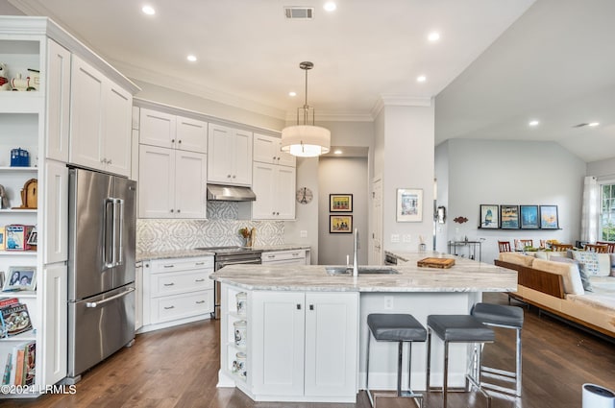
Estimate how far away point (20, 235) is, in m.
2.674
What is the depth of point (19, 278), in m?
2.676
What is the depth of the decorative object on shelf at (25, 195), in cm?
270.1
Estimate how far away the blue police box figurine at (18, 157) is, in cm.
268.4
